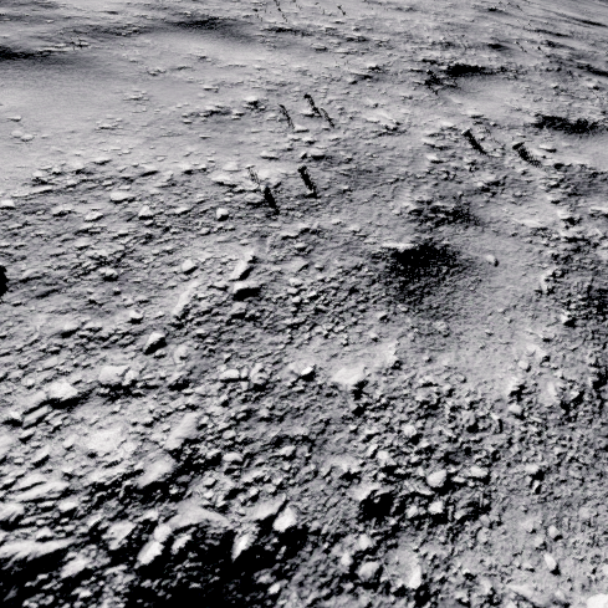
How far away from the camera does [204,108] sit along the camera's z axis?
221 cm

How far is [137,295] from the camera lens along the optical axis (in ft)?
4.06

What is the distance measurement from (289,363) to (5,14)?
11.3ft

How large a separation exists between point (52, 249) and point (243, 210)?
66cm

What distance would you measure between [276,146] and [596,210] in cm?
169

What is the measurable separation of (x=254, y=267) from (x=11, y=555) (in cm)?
93

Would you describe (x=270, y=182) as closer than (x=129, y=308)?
No

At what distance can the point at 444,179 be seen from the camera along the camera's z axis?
199cm

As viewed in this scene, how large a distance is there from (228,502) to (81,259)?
0.92 m

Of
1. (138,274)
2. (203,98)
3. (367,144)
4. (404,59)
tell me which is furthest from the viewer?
(404,59)

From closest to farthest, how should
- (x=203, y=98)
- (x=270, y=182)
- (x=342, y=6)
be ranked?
(x=270, y=182) < (x=203, y=98) < (x=342, y=6)

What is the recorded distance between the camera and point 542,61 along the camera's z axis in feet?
13.3

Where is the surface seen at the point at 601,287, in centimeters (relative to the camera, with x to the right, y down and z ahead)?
(121, -7, 158)

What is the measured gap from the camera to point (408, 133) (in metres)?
2.31

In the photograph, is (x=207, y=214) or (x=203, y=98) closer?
(x=207, y=214)

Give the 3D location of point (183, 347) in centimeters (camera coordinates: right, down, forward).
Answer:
(-33, 12, 112)

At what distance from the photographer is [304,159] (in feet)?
6.39

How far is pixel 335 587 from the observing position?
79 centimetres

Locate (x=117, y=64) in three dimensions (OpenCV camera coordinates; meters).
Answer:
(-1.14, -1.48, 2.49)

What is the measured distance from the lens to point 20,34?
2.63 metres

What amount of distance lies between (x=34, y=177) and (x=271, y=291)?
42.6 inches

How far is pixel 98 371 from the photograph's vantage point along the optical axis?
105 centimetres

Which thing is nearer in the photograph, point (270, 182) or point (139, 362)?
point (139, 362)
